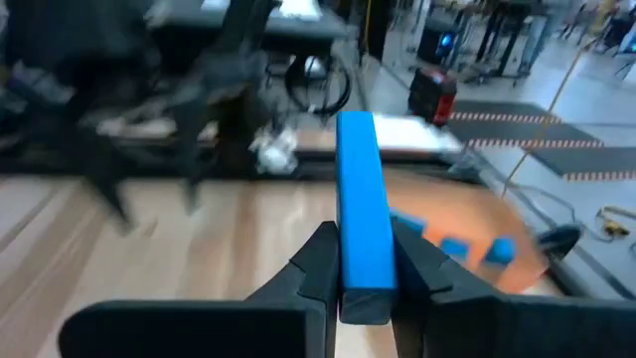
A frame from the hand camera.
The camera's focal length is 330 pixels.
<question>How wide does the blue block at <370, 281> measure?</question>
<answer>0.015 m</answer>
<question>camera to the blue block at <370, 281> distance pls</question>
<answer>0.080 m</answer>
